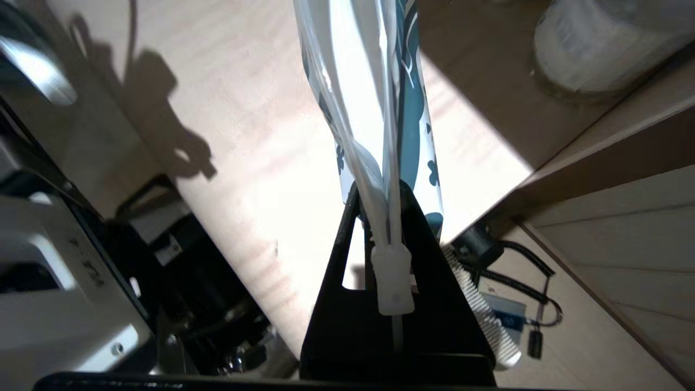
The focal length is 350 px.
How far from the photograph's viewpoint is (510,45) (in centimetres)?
24.8

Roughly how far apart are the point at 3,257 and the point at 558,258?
103.5cm

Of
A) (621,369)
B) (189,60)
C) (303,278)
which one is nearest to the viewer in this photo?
(303,278)

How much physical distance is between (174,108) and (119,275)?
8.57 inches

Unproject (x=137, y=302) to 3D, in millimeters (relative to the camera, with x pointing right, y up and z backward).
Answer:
(-225, -116, -365)

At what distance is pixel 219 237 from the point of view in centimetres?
25.4

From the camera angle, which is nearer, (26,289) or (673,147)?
(673,147)

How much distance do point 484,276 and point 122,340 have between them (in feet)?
2.752

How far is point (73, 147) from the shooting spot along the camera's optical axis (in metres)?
1.164

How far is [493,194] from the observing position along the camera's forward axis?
0.233 m

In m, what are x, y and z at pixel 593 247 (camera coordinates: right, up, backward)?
(0.501, -0.111, -0.714)

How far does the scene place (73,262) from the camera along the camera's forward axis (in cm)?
33.0

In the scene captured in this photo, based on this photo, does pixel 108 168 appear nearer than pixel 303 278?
No

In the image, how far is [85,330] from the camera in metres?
0.288

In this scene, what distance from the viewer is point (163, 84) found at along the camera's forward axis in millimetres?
268

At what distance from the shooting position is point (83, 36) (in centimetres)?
28.5

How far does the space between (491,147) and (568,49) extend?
71mm
